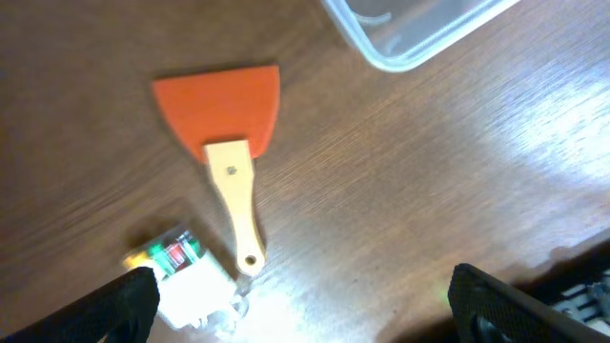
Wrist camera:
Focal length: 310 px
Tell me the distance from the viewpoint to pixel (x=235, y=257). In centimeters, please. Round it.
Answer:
30 cm.
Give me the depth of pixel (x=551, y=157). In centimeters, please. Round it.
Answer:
27 cm.
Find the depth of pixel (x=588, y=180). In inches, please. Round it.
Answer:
11 in.
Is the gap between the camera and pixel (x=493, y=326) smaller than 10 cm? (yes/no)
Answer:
Yes.
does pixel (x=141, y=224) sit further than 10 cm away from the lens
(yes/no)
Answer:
Yes.
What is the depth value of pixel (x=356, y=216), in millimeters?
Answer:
289 mm.
